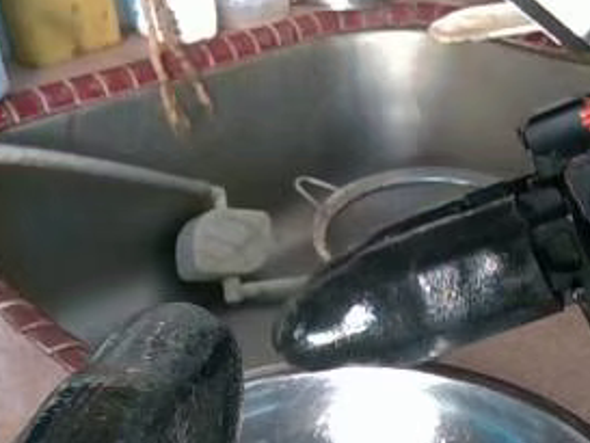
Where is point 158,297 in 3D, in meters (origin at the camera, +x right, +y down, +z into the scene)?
(-0.089, 0.051, 0.595)

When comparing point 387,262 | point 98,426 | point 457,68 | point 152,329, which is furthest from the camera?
point 457,68

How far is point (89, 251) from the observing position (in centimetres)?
55.8

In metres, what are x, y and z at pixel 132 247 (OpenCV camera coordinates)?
(-0.102, 0.017, 0.577)

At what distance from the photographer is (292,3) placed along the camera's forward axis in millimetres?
676

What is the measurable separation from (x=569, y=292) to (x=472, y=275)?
0.90 inches

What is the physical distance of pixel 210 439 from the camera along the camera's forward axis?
9.1 cm

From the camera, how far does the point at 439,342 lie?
206 mm

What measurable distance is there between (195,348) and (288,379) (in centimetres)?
14.4

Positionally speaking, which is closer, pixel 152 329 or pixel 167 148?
pixel 152 329

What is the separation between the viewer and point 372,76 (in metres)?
0.67

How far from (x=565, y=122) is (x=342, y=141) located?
19.26 inches

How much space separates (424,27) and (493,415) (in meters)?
0.49

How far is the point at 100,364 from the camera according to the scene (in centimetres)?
8.5

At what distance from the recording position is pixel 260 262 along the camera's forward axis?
60.2 centimetres

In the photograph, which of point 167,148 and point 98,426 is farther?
point 167,148

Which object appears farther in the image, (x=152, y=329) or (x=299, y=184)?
(x=299, y=184)

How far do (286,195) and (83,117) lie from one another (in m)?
0.17

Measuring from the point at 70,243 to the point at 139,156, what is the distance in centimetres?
7.0

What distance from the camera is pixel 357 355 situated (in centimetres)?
21.3

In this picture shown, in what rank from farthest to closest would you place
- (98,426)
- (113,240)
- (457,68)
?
(457,68), (113,240), (98,426)

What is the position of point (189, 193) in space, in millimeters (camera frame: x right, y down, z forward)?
(-68, -18, 594)

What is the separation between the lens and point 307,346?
0.702 ft
